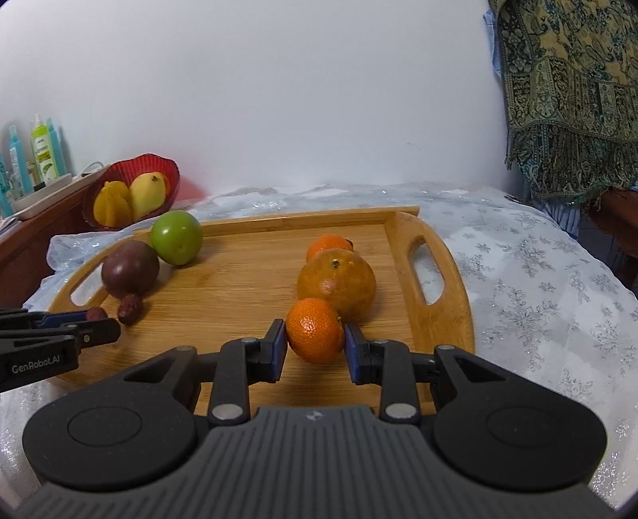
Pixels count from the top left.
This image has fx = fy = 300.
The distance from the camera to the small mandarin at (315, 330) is 12.9 centimetres.
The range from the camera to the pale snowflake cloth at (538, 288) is 21.7 centimetres.
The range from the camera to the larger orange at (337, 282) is 18.1 centimetres.
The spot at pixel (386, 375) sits 7.4 centimetres from the camera.
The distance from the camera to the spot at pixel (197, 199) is 63.0 centimetres.
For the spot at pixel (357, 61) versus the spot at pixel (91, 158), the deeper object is the spot at pixel (91, 158).
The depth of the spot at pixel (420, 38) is 45.4 centimetres.
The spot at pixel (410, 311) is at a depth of 20.4 centimetres.
